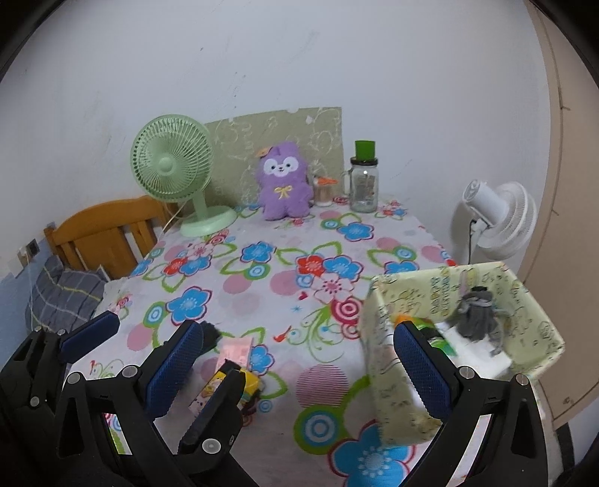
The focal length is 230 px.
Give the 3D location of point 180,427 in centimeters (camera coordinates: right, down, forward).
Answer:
(-13.2, 19.3, 18.2)

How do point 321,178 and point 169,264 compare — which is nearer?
point 169,264

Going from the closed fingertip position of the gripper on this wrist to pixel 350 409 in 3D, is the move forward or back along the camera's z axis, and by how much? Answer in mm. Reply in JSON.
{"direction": "forward", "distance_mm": 69}

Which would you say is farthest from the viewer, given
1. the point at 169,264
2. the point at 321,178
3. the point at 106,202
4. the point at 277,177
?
the point at 106,202

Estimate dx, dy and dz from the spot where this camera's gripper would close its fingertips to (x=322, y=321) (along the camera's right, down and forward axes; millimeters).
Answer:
(34, 52, 177)

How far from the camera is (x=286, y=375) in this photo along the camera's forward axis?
24.3cm

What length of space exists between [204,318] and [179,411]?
0.510ft

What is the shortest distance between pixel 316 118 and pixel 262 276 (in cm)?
48.0

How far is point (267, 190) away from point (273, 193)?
0.063 ft

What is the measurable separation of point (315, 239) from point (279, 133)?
35.2 centimetres

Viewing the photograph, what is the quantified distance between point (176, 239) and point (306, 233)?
354 millimetres

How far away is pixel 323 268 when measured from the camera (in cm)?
40.6

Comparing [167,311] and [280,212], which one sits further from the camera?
[280,212]

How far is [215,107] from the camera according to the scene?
54.5cm

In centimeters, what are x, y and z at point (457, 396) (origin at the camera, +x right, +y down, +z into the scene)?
(5.4, 4.7, 5.3)

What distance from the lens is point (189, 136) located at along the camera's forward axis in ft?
1.338

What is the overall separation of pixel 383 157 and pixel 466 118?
373 millimetres

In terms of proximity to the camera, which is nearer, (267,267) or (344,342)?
(344,342)

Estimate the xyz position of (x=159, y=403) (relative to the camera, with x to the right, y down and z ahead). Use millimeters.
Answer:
(-49, 52, 59)

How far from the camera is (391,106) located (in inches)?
21.39

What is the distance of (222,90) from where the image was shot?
1.695 ft

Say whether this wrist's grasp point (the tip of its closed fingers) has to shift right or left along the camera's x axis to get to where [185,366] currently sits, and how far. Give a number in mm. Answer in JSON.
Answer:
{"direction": "left", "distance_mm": 50}

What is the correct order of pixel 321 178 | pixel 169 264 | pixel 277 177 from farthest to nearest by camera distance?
pixel 321 178 > pixel 277 177 > pixel 169 264

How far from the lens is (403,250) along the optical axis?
0.427 meters

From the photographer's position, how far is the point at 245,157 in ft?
2.092

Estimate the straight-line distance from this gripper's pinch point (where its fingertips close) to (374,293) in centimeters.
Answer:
10.5

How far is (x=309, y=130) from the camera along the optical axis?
0.597m
